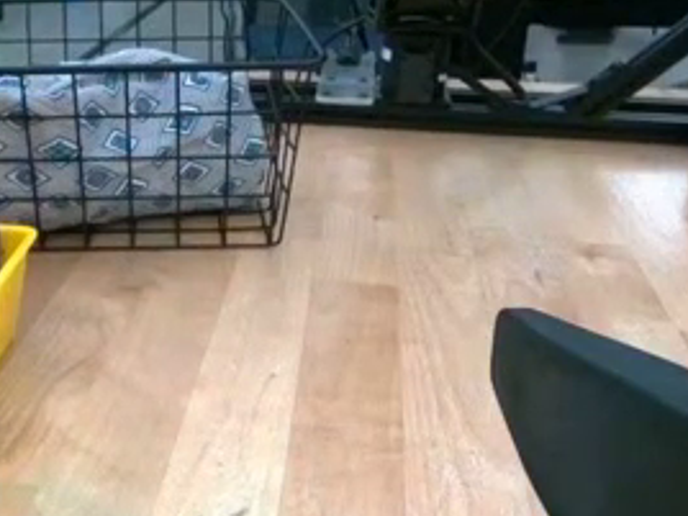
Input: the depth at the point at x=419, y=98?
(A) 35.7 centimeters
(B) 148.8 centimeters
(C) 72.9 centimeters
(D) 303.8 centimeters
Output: C
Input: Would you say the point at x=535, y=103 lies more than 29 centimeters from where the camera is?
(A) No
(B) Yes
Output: B
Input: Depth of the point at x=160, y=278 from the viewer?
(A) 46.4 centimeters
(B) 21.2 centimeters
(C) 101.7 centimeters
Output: A
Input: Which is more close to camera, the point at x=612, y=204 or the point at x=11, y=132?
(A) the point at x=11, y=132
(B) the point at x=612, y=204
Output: A
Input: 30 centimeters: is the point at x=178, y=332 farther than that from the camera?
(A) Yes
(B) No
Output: A
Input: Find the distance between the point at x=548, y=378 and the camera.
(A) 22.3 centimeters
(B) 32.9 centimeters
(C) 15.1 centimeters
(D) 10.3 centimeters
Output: D
